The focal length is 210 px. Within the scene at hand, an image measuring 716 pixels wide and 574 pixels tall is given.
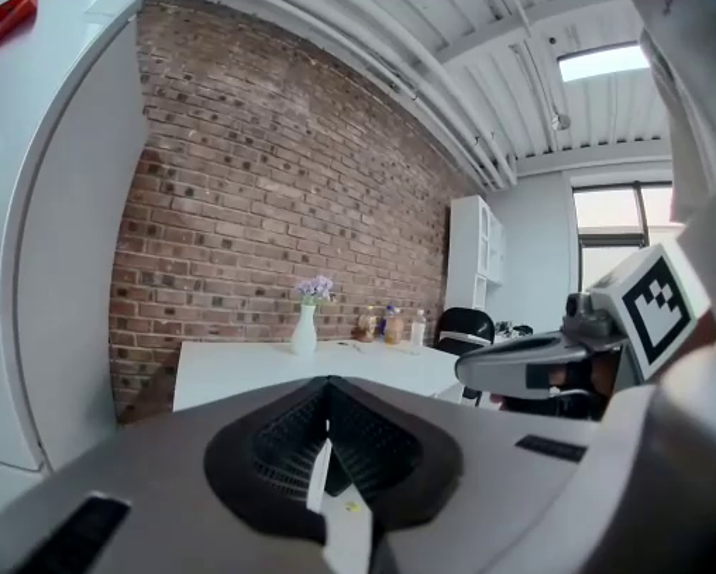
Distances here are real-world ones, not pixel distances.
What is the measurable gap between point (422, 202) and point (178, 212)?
63.35 inches

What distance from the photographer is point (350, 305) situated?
1198mm

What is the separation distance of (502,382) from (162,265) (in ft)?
3.11

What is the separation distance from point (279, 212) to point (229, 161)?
317mm

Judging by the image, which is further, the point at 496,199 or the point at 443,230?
the point at 496,199

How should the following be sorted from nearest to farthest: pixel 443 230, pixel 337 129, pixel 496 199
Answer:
1. pixel 337 129
2. pixel 443 230
3. pixel 496 199

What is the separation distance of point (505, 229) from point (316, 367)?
2857 mm

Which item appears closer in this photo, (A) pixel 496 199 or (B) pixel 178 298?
(B) pixel 178 298

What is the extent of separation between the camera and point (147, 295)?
55.6 cm

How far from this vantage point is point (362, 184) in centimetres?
118.9

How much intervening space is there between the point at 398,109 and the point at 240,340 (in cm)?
195.7

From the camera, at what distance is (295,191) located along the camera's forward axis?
0.92m

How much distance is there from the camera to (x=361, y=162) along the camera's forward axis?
117.4 cm

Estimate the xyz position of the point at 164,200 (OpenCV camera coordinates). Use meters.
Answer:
(-0.719, -0.319, 0.559)

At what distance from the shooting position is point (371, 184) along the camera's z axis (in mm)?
1233

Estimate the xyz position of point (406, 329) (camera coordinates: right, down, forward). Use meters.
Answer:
(0.365, 0.316, 1.577)

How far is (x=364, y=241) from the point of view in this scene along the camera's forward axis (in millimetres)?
1229

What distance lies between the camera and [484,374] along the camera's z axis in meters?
0.15

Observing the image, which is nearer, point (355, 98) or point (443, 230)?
point (355, 98)

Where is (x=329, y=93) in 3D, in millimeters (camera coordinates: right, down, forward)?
(-138, -1160, 978)

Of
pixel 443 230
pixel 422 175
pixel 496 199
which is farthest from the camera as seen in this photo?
pixel 496 199

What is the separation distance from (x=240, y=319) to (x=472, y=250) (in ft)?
5.68

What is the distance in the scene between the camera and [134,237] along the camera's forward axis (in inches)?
19.84
